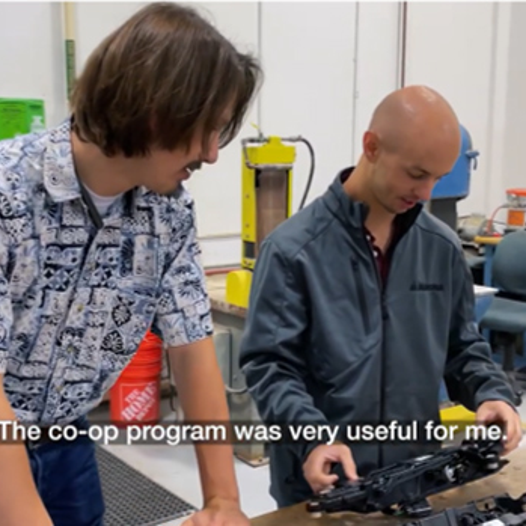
The real-world width of the bald man at pixel (x=370, y=306) is close to 0.52 m.
Measured from the camera, the red home depot bucket at pixel (x=139, y=386) is 4.24 m away.
In reality, the black plastic component at pixel (x=413, y=481) is 0.12 m wide.
The distance between the lens and the black plastic component at pixel (x=413, y=481) is 2.37 m.
The physical length of the black plastic component at pixel (x=413, y=481) comes to roughly 0.41 m.
